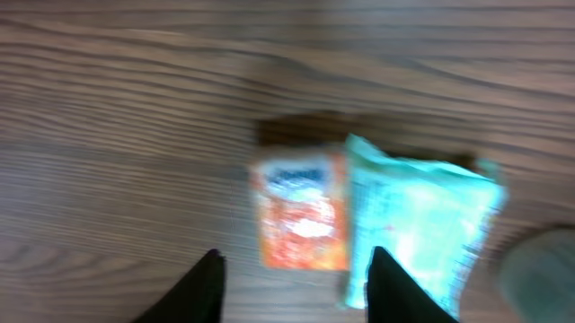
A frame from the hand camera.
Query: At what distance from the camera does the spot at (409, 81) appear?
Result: Approx. 15.2 centimetres
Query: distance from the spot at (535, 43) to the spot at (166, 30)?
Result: Approx. 18.4 centimetres
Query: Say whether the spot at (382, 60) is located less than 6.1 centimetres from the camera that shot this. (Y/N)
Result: N
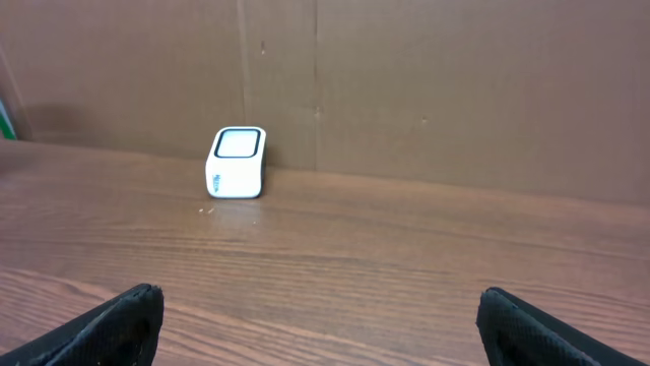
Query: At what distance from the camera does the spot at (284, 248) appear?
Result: Approx. 42.9 centimetres
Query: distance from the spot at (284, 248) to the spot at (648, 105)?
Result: Approx. 56.2 centimetres
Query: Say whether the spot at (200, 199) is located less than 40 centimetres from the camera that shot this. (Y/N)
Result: N
